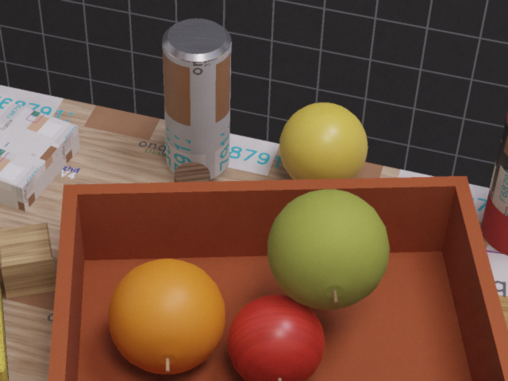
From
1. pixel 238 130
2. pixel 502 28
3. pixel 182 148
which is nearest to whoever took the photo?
pixel 182 148

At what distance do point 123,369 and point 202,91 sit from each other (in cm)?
22.2

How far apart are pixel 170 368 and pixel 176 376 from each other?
32mm

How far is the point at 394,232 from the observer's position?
914 mm

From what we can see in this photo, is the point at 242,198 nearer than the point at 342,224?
No

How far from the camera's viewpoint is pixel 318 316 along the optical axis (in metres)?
0.883

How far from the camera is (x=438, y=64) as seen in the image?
129.9 centimetres

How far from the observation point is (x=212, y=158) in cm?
96.9

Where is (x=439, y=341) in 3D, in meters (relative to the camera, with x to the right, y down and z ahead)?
(0.136, 0.111, 0.869)

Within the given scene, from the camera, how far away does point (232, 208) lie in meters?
0.885

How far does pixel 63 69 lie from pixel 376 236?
0.766m

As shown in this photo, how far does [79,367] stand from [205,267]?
0.130 metres

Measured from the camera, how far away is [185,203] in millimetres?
878

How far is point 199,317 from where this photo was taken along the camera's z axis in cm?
79.5

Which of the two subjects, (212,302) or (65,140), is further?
(65,140)

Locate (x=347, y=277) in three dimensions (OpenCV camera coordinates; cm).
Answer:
(6.1, 5.7, 77.8)

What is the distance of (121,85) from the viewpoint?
4.764 ft
